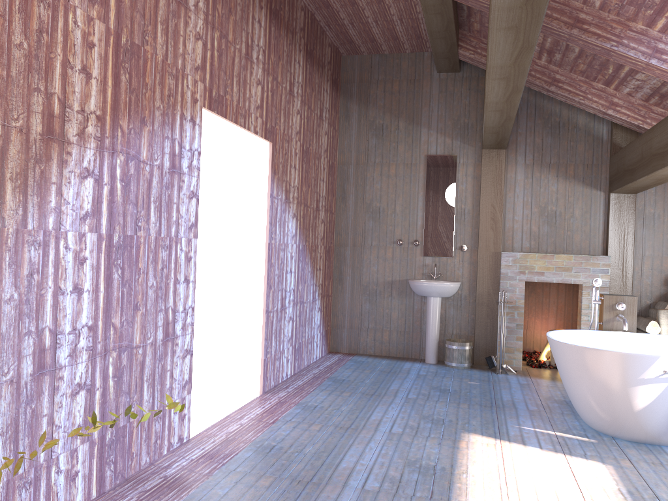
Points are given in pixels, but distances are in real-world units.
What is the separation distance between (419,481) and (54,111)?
8.51 ft

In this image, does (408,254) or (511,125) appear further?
(408,254)

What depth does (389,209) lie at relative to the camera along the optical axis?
6938mm

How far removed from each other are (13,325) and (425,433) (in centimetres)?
275

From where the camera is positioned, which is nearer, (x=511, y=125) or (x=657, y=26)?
(x=657, y=26)

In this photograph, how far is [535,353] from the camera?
7.35 m

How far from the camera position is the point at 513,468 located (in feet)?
11.3

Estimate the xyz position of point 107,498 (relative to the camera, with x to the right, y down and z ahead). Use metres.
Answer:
(-1.11, 1.21, 2.83)

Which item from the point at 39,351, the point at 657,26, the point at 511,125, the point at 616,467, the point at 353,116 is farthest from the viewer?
the point at 353,116

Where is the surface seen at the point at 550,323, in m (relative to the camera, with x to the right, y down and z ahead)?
(2.84, 0.96, 7.61)

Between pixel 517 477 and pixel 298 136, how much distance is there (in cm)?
362

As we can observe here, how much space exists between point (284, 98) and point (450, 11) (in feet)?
5.37

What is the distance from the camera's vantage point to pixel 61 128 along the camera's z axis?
2515mm

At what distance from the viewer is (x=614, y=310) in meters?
4.97

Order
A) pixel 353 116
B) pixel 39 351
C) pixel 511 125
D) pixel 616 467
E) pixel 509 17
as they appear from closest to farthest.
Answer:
pixel 39 351
pixel 509 17
pixel 616 467
pixel 511 125
pixel 353 116

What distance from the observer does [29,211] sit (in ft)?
7.74

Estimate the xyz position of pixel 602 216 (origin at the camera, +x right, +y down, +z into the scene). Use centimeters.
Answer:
(296, -37, 638)

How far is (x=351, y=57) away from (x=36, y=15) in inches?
202

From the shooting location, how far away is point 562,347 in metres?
4.16

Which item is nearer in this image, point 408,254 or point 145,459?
point 145,459

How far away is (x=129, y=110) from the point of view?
9.78 ft

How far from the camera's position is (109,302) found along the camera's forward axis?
114 inches

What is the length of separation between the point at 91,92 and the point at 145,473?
6.58 feet
